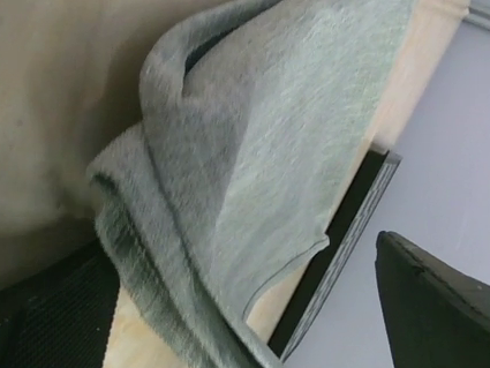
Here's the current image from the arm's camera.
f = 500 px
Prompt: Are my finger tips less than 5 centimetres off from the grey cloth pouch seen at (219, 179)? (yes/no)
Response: yes

